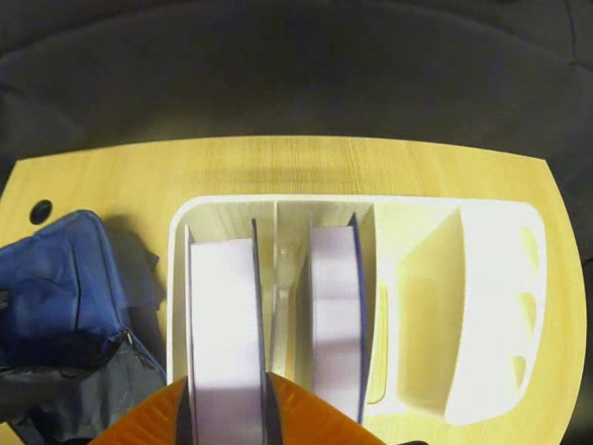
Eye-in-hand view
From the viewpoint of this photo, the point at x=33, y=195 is 457 mm away.
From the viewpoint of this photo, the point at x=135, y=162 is 483 mm away.
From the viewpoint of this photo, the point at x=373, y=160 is 485 mm away.
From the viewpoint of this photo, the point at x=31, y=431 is 255 mm away.
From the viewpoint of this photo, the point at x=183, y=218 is 242 mm away.
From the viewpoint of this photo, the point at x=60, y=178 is 469 mm away.
